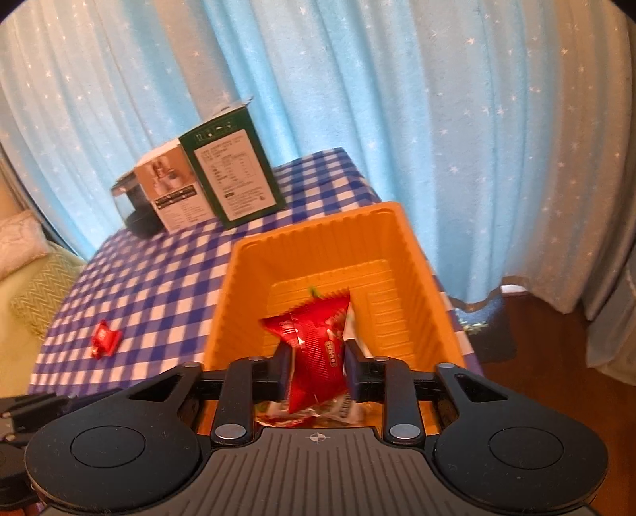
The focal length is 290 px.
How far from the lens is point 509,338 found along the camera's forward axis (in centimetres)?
96.5

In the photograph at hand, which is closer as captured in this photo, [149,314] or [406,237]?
[406,237]

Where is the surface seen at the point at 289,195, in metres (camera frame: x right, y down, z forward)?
(-0.055, -0.157, 0.575)

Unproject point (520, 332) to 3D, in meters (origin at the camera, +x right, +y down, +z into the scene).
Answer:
(0.803, 0.229, 0.964)

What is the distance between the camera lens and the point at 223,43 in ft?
1.827

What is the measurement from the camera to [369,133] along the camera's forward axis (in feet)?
2.402

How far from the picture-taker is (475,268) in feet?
3.025

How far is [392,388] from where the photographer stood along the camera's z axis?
77 millimetres

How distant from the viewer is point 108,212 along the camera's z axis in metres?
1.025

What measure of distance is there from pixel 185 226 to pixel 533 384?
1204 millimetres

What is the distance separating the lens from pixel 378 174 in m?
0.813

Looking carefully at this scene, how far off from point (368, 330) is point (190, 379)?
245 mm

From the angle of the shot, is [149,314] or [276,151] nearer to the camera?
[149,314]

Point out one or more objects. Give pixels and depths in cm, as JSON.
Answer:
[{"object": "red packet", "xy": [314, 349], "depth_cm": 12.9}]

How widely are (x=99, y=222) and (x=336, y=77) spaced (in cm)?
119.6

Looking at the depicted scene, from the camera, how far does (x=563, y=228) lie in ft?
2.507

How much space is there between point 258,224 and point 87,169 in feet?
3.068

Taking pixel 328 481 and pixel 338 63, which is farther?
pixel 338 63
